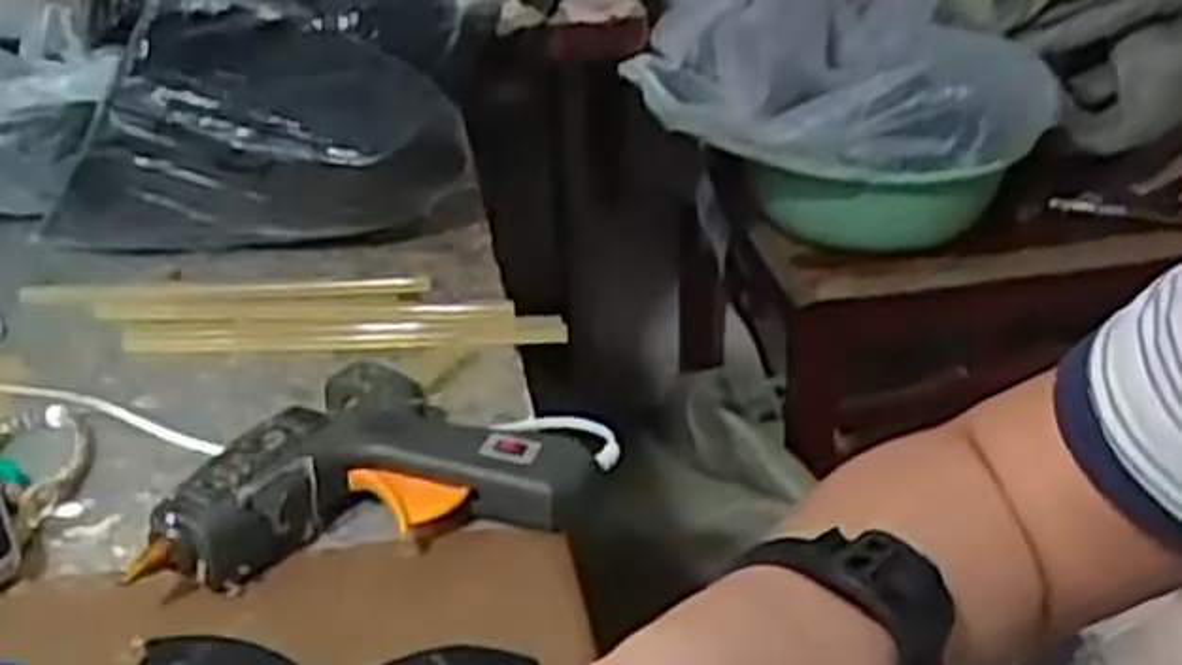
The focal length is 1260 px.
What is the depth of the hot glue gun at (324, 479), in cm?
62.6
